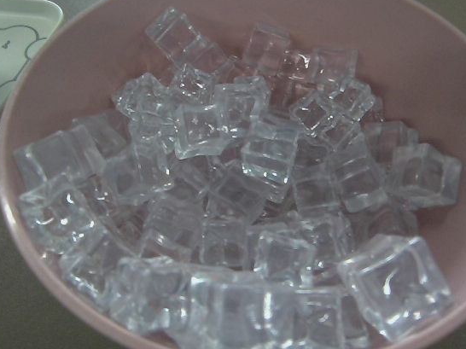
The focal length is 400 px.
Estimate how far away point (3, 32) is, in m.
0.333
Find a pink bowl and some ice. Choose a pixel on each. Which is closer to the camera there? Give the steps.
Pink bowl: pixel (435, 80), depth ≈ 19.5 cm
Ice: pixel (410, 276), depth ≈ 12.5 cm
Depths: 12.5 < 19.5
Answer: ice
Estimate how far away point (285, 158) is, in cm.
19.6
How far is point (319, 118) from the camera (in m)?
0.214
